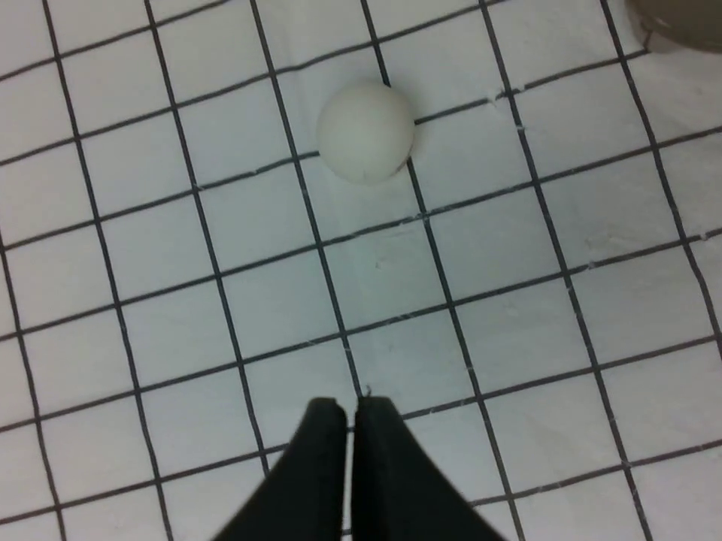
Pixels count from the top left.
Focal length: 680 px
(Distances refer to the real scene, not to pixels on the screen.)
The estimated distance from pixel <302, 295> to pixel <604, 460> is 139 millimetres.
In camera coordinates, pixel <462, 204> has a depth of 289 millimetres.
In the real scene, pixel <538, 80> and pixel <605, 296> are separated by 95 millimetres, point to point.
